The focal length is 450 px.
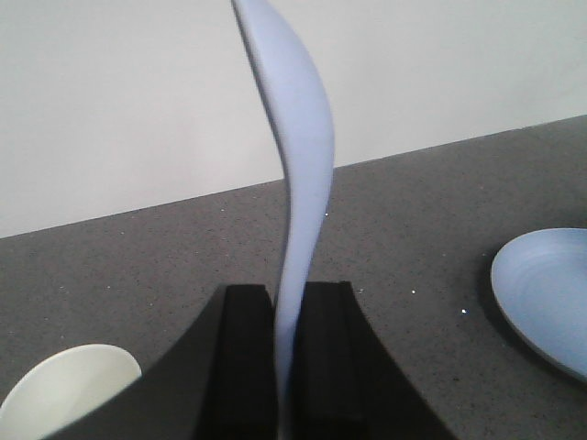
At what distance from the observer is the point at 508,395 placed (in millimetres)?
404

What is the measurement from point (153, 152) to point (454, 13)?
48.5 cm

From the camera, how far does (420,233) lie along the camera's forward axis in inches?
23.52

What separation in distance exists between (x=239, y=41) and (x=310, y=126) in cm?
53.6

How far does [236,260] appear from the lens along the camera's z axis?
57.8 cm

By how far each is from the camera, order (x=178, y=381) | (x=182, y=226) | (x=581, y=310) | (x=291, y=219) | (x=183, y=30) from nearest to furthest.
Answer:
(x=178, y=381) < (x=291, y=219) < (x=581, y=310) < (x=183, y=30) < (x=182, y=226)

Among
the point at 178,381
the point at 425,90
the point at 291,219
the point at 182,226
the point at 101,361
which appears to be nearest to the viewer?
the point at 178,381

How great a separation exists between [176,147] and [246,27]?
22.97 inches

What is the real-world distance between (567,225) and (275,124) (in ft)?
2.030

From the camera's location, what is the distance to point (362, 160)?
0.763 meters

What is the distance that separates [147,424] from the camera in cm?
6.3

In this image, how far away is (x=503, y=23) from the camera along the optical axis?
0.702 meters

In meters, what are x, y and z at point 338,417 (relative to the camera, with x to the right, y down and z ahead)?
(0.008, 0.033, 0.069)

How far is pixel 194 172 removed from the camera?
68.5cm

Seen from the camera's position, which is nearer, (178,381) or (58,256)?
(178,381)

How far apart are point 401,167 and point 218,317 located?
2.234ft

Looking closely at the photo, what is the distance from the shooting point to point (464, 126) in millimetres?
786

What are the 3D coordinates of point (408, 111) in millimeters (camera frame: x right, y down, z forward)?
(204, -148, 737)

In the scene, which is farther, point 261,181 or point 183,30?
point 261,181

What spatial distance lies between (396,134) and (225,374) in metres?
0.716

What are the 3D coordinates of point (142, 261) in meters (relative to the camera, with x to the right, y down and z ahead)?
(-0.181, 0.077, 0.587)

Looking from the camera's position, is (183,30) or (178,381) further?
(183,30)

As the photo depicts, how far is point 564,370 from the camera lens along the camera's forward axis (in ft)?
1.305
